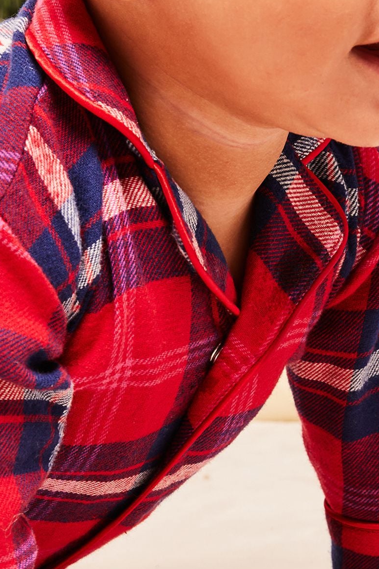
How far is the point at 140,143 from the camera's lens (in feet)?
1.72

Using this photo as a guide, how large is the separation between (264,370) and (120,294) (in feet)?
0.33

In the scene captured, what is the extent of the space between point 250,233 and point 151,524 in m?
0.38

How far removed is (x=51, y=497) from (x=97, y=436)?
0.04m

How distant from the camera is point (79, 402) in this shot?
543 mm

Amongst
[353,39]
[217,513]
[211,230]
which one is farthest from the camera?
[217,513]

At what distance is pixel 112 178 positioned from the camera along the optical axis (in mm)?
523

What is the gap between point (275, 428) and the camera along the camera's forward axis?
1.17 m

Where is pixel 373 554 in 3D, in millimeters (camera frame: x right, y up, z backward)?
(97, -142, -671)

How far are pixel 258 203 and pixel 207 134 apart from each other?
0.06 meters

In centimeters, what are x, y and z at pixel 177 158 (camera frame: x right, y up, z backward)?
(-1, 6, -57)

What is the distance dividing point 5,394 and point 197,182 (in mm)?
145

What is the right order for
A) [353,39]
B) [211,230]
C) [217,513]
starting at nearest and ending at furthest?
1. [353,39]
2. [211,230]
3. [217,513]

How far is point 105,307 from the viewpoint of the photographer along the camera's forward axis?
20.6 inches

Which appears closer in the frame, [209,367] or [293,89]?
[293,89]

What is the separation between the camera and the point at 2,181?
0.48 meters

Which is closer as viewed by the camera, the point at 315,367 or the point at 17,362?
the point at 17,362

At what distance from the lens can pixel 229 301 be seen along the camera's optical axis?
0.57 metres

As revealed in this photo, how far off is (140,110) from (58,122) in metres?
0.06

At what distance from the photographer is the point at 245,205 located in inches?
23.7

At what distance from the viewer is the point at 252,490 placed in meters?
0.98

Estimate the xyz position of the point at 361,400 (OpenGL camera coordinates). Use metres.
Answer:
(0.09, -0.06, -0.66)

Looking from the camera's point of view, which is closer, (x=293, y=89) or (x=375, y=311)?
(x=293, y=89)
